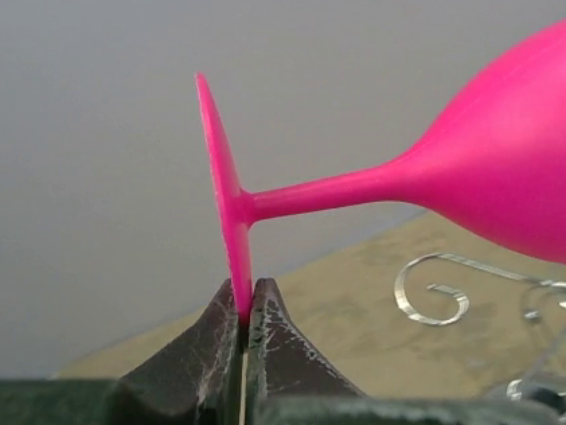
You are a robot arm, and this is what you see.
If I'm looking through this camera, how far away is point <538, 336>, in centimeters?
approximately 64.7 cm
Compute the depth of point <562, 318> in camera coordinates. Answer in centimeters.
approximately 65.5 cm
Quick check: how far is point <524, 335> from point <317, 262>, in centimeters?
approximately 30.1 cm
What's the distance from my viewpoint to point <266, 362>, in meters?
approximately 0.087 m
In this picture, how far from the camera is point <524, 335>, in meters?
approximately 0.651 m
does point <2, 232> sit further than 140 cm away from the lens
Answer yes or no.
no
